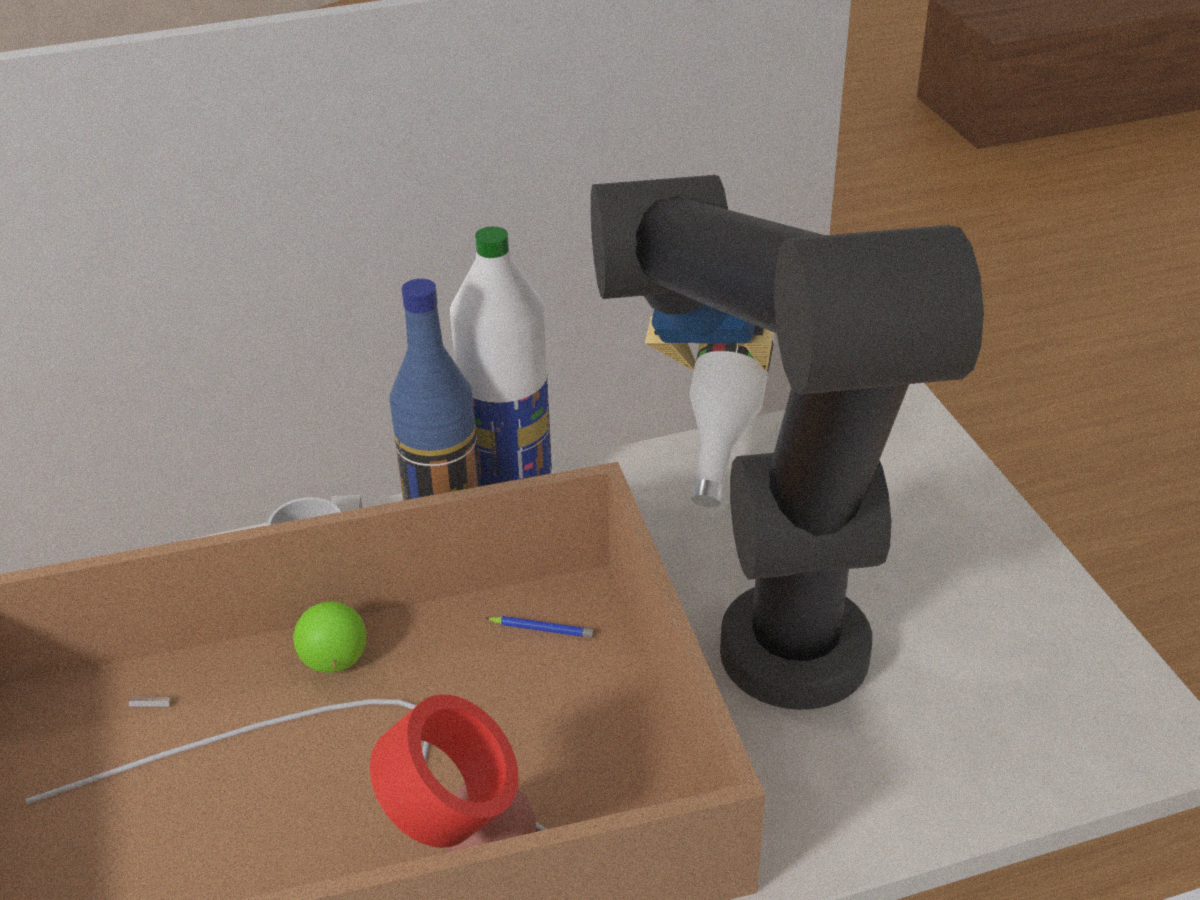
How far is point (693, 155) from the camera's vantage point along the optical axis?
170.2cm

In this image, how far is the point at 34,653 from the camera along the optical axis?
129.2 centimetres

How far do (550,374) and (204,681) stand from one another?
2.211ft

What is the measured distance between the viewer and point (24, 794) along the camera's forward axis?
1.207 metres

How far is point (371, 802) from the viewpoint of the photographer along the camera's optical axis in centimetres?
119.4

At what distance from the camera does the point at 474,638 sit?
52.69 inches

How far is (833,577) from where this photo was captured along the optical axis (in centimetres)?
121.1

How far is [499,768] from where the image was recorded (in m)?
1.077

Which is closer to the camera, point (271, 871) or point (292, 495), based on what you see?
point (271, 871)

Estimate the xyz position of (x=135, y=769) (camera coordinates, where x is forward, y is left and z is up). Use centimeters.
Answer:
(122.5, 39.3, -27.0)

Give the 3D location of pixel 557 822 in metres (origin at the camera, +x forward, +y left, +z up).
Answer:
(1.175, 0.034, -0.302)

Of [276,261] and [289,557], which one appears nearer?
[289,557]

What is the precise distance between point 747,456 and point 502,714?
314 millimetres

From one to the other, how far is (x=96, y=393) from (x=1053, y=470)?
1.745 m

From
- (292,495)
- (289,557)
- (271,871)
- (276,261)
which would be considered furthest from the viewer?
(292,495)

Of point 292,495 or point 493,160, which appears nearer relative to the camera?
point 493,160

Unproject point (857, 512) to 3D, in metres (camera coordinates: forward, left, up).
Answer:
(1.162, -0.207, -0.050)

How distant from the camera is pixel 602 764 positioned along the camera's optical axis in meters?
1.220

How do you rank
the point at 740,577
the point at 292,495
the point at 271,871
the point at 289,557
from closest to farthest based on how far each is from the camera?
the point at 271,871 < the point at 289,557 < the point at 740,577 < the point at 292,495

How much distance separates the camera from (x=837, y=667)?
49.55 inches

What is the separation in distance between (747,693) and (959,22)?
278.3 centimetres

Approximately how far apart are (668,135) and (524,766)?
0.791m

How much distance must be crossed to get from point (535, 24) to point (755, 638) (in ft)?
2.308
